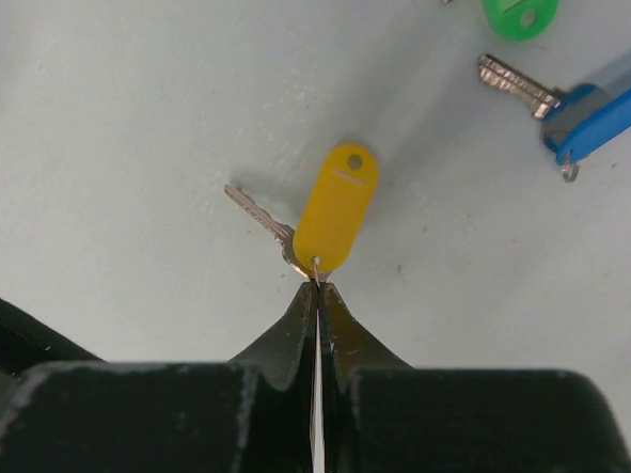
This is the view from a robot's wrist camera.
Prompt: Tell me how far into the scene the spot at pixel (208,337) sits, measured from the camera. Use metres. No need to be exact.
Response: Approx. 0.20 m

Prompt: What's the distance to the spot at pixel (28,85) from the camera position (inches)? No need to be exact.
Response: Approx. 6 in

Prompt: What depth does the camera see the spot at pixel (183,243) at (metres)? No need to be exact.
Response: Approx. 0.18 m

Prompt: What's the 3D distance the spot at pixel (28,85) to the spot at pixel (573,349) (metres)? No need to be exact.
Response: Approx. 0.25 m

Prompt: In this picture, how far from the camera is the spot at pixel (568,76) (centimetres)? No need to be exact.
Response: Approx. 14 cm

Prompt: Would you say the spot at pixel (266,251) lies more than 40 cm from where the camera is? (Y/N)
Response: N

